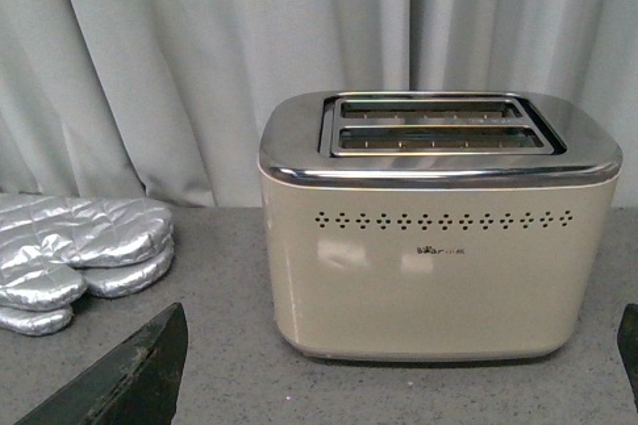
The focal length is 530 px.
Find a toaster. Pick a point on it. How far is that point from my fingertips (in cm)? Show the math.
Where the fingertips would meet: pixel (391, 317), depth ≈ 10.0 cm
Toaster: pixel (436, 219), depth ≈ 33.5 cm
Ahead = object depth - fingertip depth = 33.5 - 10.0 = 23.5 cm
Right of the fingertips ≈ 4.7 cm
Down from the fingertips ≈ -1.0 cm
Straight-line distance = sqrt(ahead^2 + right^2 + down^2) = sqrt(23.5^2 + 4.7^2 + (-1.0)^2) = 24.0 cm
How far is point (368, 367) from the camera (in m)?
0.416
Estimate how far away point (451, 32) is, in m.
0.539
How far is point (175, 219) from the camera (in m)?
0.605
